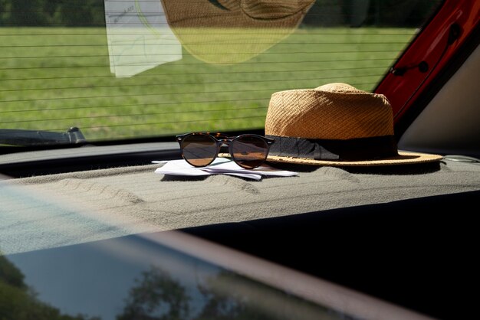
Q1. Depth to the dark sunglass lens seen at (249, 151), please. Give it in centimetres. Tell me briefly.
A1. Approximately 142 centimeters.

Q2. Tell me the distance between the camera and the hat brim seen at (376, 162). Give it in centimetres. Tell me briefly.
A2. 142 centimeters from the camera.

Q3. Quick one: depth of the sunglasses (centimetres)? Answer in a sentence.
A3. It's roughly 143 centimeters from the lens.

